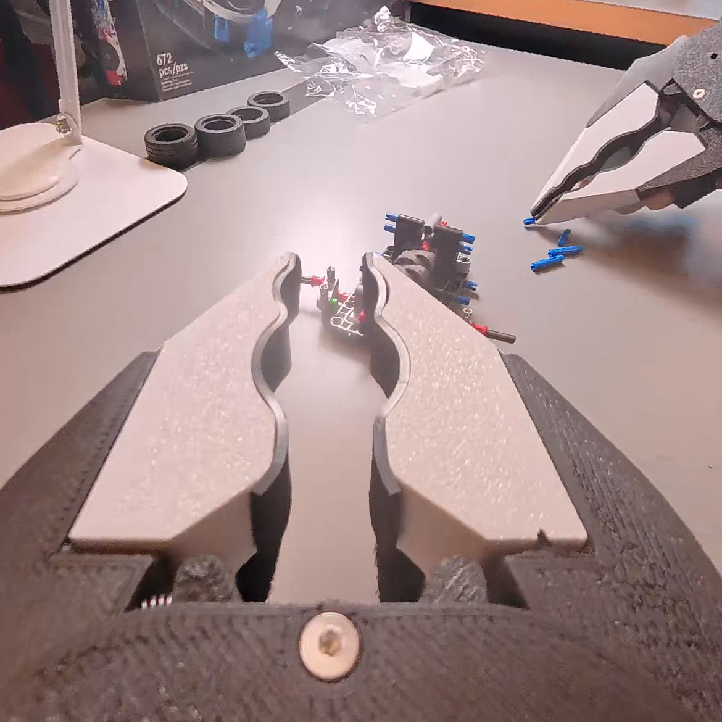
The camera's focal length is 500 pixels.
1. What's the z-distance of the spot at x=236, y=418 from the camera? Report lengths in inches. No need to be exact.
3 inches.
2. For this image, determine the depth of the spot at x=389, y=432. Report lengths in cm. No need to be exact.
8 centimeters.
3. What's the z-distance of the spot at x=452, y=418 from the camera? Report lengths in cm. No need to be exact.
8 centimeters.
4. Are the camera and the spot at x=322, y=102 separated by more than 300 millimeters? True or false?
True.
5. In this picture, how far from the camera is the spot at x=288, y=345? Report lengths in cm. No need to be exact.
11 centimeters.
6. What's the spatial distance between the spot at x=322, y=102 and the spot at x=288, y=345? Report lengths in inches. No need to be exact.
19 inches.
